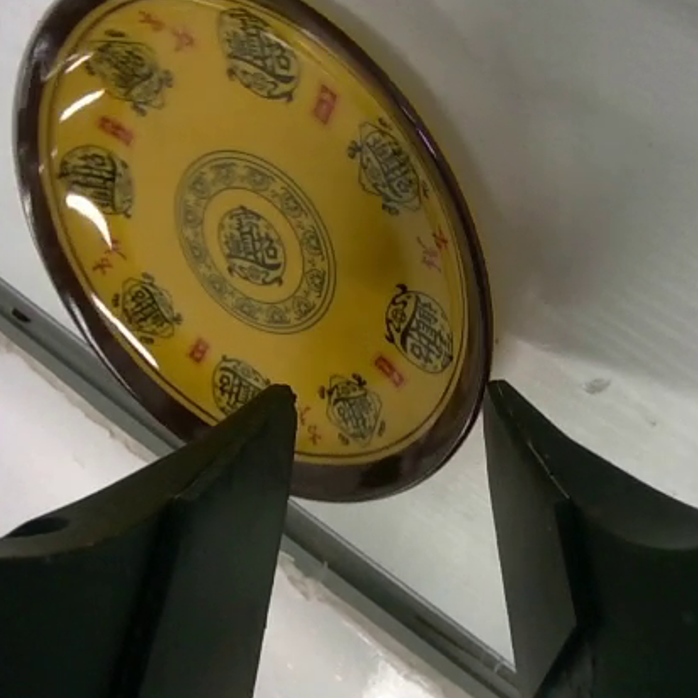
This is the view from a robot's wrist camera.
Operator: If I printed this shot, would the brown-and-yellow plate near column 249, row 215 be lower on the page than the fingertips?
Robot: No
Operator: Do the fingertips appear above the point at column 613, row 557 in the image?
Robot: Yes
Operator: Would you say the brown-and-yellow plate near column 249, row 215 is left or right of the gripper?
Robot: Left
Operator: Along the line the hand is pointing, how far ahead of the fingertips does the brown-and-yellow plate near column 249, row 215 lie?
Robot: 0.051m
